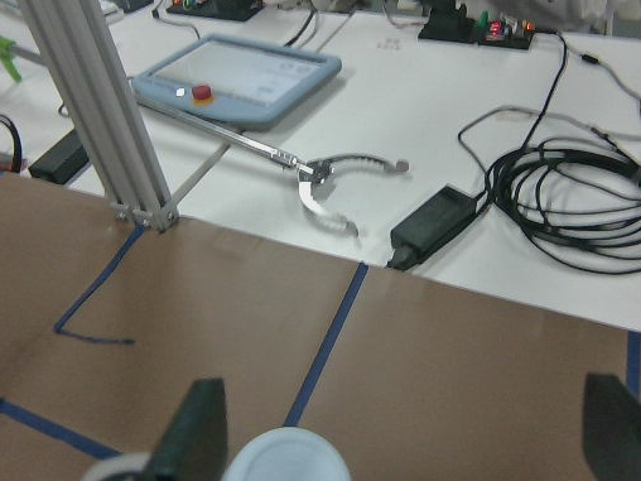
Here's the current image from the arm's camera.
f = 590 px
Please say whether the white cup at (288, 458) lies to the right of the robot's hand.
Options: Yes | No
No

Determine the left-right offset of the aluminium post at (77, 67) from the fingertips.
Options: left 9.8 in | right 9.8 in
left 9.8 in

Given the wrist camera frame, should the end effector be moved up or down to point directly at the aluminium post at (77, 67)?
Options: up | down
up

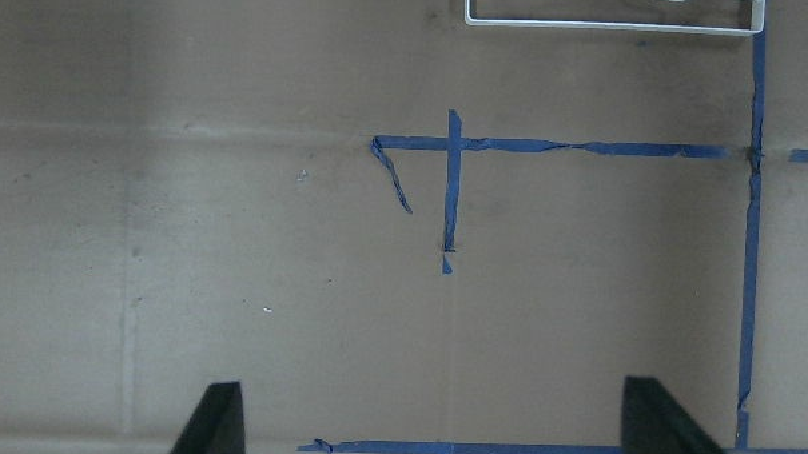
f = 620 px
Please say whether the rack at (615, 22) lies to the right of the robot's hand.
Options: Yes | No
Yes

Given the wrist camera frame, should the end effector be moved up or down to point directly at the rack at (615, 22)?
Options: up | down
up

